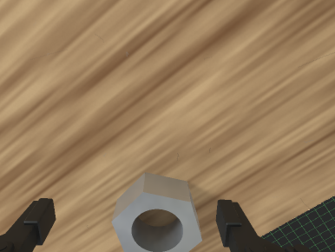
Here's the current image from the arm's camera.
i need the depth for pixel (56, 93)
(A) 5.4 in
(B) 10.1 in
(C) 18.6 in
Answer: A
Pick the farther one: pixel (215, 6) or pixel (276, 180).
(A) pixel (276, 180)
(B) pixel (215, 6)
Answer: A
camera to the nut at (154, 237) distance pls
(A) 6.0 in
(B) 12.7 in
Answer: A
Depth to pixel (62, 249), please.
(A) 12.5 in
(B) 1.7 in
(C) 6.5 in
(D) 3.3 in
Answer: C
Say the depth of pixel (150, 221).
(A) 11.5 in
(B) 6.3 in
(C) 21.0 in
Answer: B
